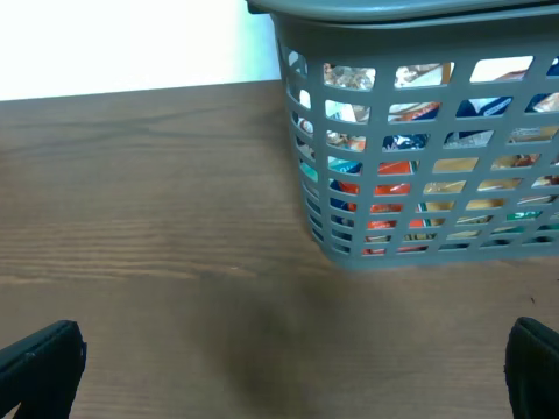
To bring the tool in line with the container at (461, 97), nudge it right.
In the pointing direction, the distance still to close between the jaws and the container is 0.13 metres.
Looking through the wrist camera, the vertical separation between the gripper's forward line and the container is 0.04 metres up.
